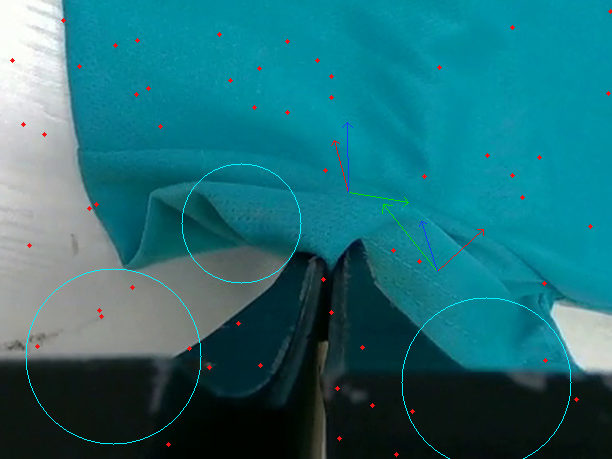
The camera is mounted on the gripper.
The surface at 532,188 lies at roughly 22.4 centimeters from the camera.
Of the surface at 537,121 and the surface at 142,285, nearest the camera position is the surface at 142,285.
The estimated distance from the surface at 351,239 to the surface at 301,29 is 7.9 centimeters.
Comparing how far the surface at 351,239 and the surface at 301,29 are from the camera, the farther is the surface at 301,29.
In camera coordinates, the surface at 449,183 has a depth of 20.8 centimeters.
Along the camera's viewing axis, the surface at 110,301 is 18.2 centimeters out.
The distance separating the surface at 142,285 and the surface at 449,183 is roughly 10.3 centimeters.
